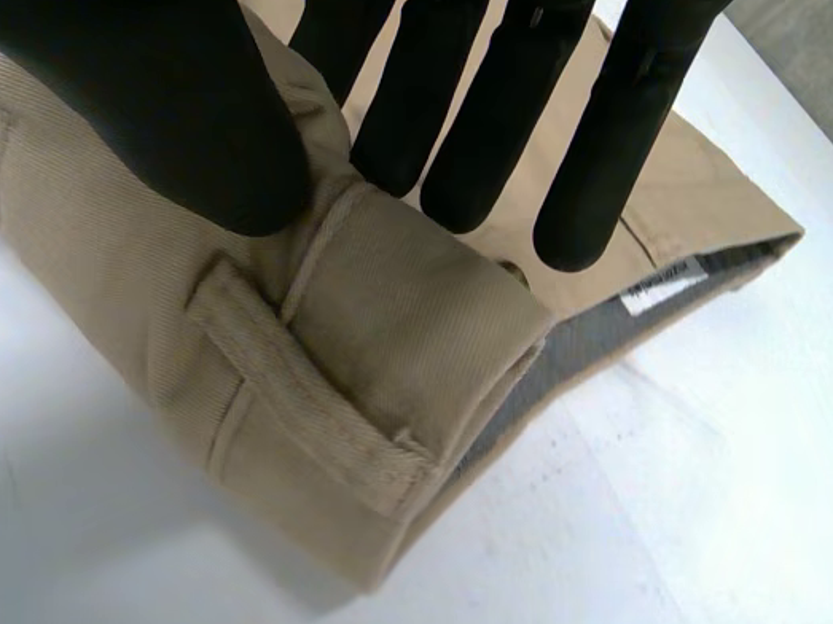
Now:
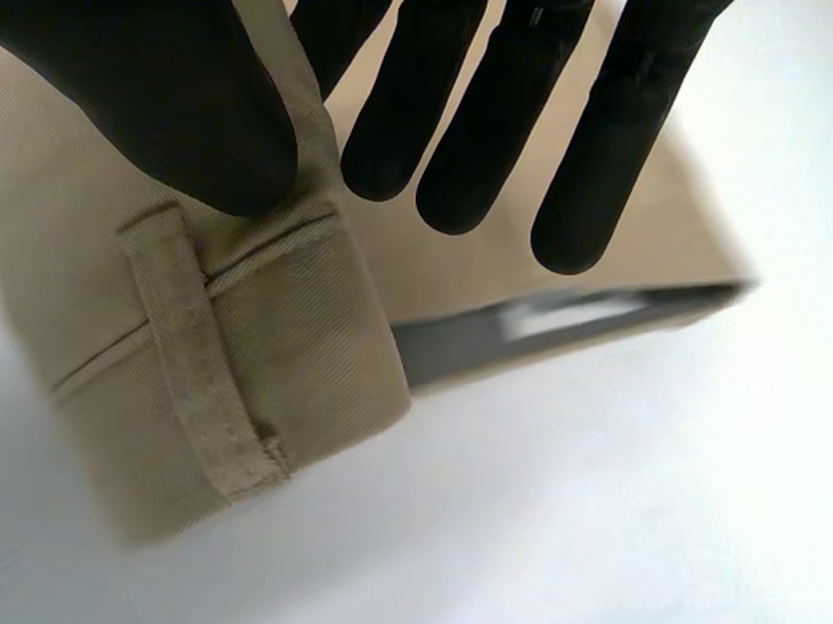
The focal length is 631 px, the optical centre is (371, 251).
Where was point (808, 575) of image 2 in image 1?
out of view
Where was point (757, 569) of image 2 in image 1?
out of view
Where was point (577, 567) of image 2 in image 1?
out of view
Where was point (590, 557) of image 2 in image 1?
out of view
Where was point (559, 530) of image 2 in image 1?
out of view
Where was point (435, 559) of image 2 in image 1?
out of view
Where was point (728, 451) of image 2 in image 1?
out of view
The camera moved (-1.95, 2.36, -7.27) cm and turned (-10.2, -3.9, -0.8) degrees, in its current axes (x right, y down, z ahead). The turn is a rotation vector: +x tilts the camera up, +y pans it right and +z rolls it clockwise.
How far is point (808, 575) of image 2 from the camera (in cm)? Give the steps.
Match in image 1: out of view, so can't triangulate
Estimated depth ≈ 25.3 cm
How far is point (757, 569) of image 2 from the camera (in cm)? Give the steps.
Match in image 1: out of view, so can't triangulate
Estimated depth ≈ 24.5 cm
